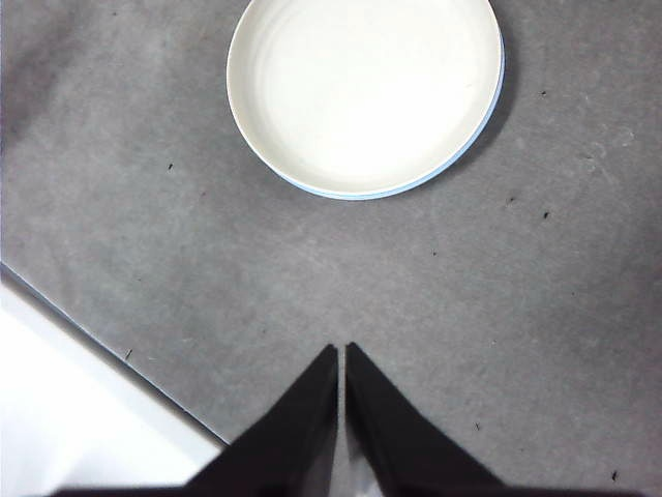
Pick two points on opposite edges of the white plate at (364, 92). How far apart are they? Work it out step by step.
Physical size ≈ 20.3 cm
Edge pixels: (229, 100), (497, 100)
Size in pixels = 497 − 229 = 268 px
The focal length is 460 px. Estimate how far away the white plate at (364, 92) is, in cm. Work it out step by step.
Depth = focal length × physical size ÷ size in pixels = 460 × 20.3 ÷ 268 = 34.8 cm
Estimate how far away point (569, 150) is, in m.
0.323
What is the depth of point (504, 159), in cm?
33.3
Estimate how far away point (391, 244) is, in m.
0.340
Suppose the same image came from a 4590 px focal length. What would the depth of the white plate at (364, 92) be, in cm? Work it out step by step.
Depth = focal length × physical size ÷ size in pixels = 4590 × 20.3 ÷ 268 = 347.7 cm
